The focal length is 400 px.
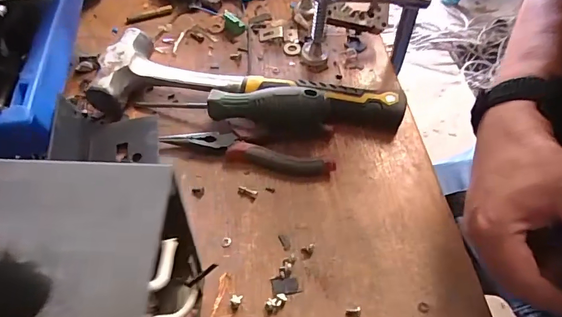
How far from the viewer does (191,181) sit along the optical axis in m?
0.353

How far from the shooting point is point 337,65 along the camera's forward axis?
43.5 centimetres

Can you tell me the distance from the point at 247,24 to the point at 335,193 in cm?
23.7

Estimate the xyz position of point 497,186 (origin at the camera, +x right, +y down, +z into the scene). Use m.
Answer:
(0.139, 0.018, 0.256)

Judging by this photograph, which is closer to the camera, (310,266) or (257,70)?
(310,266)

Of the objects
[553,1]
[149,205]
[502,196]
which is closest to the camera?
[149,205]

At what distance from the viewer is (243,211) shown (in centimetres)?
33.8

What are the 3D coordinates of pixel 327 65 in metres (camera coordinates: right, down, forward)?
(0.050, -0.100, 0.434)

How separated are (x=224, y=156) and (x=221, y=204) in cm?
4.5

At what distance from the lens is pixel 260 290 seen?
0.300 m

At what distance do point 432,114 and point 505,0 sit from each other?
61.4 centimetres

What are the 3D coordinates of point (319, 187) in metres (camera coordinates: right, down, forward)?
(0.034, 0.026, 0.352)

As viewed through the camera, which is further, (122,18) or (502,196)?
(122,18)

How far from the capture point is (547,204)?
0.776ft

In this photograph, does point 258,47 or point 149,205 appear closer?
point 149,205

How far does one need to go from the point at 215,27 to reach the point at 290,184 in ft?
0.739

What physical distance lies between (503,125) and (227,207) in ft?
0.713

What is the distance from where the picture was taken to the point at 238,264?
12.29 inches

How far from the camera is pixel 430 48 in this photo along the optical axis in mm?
1334

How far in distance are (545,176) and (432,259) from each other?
4.39 inches

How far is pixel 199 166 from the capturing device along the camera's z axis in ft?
1.181

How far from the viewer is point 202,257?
0.314 metres

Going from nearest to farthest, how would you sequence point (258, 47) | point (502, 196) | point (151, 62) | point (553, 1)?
point (502, 196) < point (553, 1) < point (151, 62) < point (258, 47)
